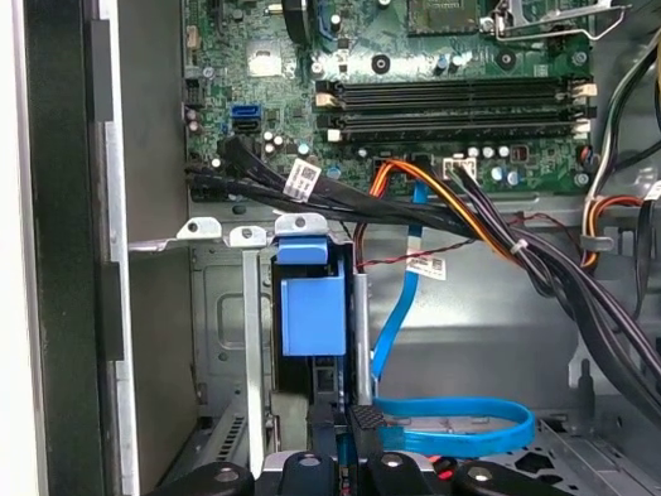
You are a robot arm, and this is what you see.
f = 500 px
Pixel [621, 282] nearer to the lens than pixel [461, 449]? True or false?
false
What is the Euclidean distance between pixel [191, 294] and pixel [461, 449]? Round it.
21cm
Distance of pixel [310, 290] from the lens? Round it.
17cm
